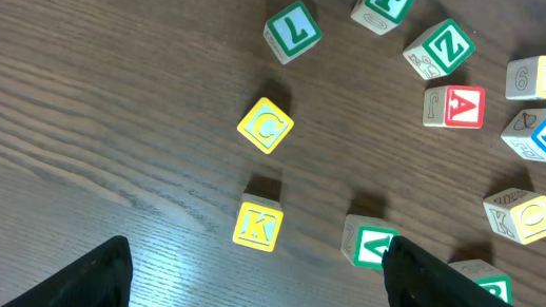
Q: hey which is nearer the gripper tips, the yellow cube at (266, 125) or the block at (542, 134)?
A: The yellow cube
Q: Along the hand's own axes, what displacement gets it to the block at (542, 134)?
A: 211 mm right, then 37 mm down, then 154 mm forward
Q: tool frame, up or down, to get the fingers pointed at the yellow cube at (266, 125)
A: Down
